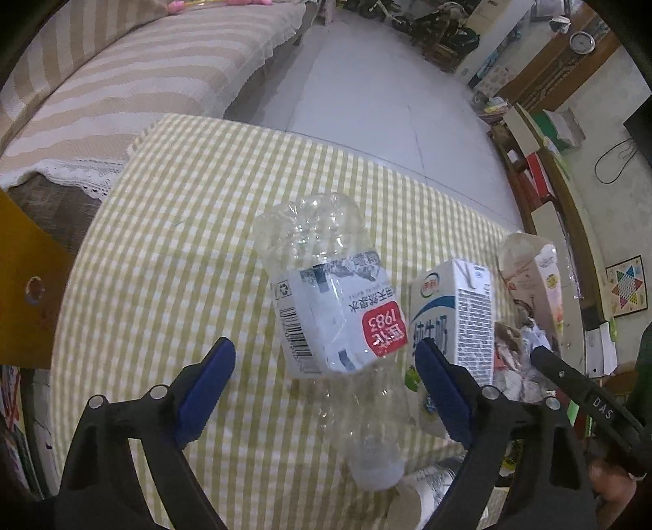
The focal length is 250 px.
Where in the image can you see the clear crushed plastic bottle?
[334,322]

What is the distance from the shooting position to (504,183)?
120.5 centimetres

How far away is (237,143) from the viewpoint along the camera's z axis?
0.179m

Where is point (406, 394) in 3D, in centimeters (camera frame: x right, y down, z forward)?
(5.5, 8.2, 15.2)

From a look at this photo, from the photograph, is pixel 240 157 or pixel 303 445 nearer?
pixel 303 445

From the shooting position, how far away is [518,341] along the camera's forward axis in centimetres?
13.8

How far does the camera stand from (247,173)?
173 millimetres

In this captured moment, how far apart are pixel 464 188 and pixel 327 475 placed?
121.8cm

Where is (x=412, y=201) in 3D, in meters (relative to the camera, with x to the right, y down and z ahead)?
(0.079, -0.067, 0.215)

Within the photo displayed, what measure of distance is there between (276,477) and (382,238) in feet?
0.601

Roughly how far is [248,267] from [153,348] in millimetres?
79

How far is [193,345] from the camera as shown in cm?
12.6

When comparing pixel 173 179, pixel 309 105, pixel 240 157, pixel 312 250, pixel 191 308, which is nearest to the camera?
pixel 312 250

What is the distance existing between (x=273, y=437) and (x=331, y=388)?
0.047 metres

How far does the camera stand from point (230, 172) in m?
0.168

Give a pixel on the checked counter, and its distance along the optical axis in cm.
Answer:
(171, 245), 13.9 cm

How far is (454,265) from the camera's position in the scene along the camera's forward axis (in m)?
0.137

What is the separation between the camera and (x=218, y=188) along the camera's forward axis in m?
0.162

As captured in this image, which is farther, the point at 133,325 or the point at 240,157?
the point at 240,157
